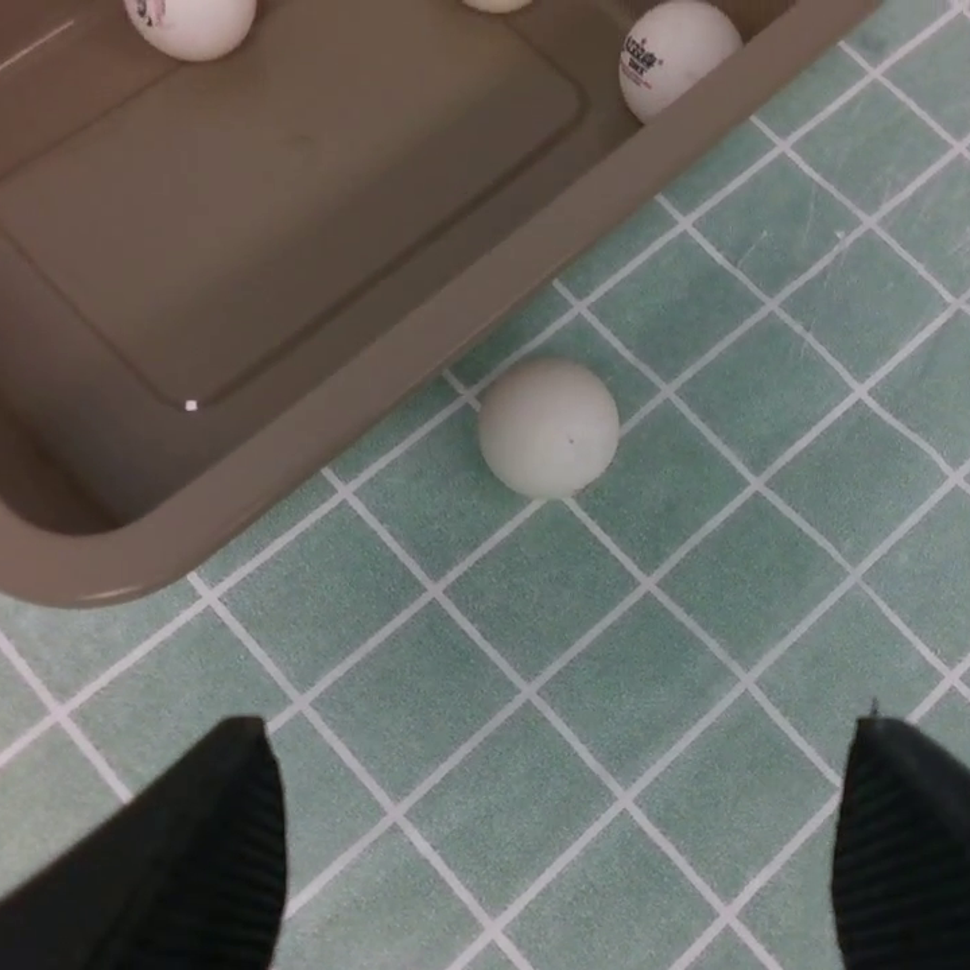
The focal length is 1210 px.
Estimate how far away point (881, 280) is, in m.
0.397
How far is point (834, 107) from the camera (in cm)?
42.2
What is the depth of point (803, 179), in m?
0.408
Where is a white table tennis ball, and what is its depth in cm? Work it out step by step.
Position in the image: (547, 406)
Endpoints: (478, 427), (619, 427)
Size in the image = 619 - 478 = 141 px
Physical size ≈ 3.8 cm
Depth = focal length × physical size / size in the image = 1210 × 3.8 / 141 = 32.6 cm
